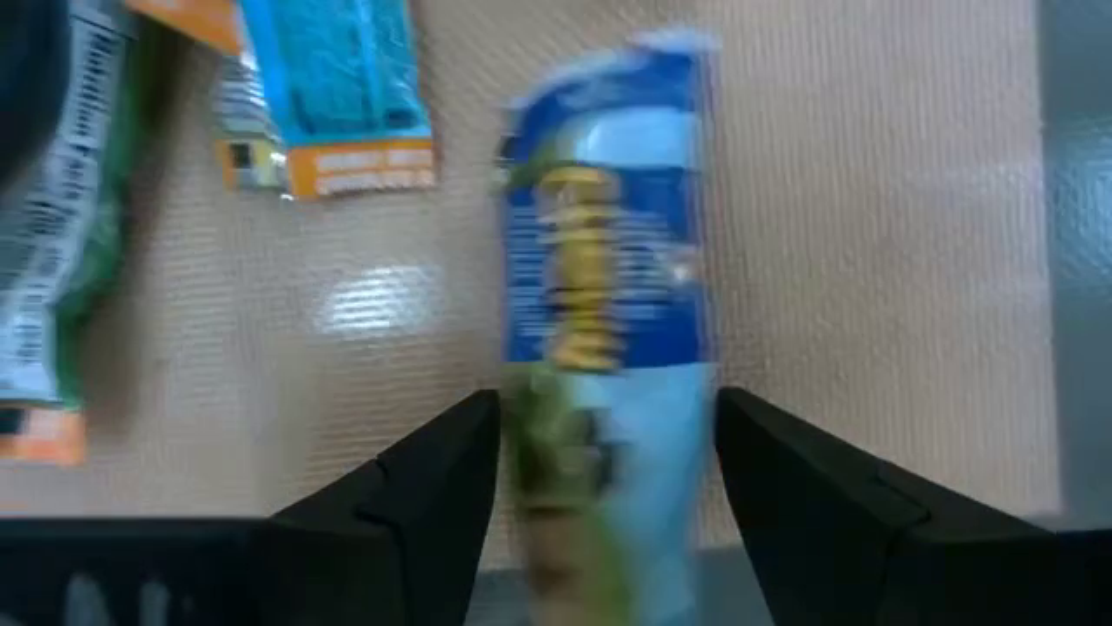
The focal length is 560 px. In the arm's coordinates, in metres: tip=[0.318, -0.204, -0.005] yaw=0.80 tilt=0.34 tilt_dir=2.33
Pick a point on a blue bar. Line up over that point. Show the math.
Blue bar: at (608, 296)
Where the gripper would land: (612, 417)
Error right in the picture ≈ -0.003 m
Error up in the picture ≈ 0.023 m
Picture right, in the arm's axes = (cos(yaw), sin(yaw)) = (cos(0.80), sin(0.80)) = (0.697, 0.717)
Picture up, in the arm's axes = (-sin(yaw), cos(yaw)) = (-0.717, 0.697)
Move = error right · picture right + error up · picture up = -0.003 · (0.697, 0.717) + 0.023 · (-0.717, 0.697) = (-0.019, 0.014) m
New position = tip + move = (0.318, -0.204) + (-0.019, 0.014) = (0.299, -0.190) m
Length of the move = √((-0.019)² + 0.014²) = 0.024 m
Already lined up (within 0.02 m)? 0.024 ≥ 0.02, so no
